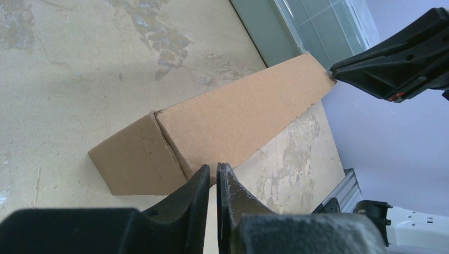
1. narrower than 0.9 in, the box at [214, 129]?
No.
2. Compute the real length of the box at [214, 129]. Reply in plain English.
It comes to about 12.4 in.
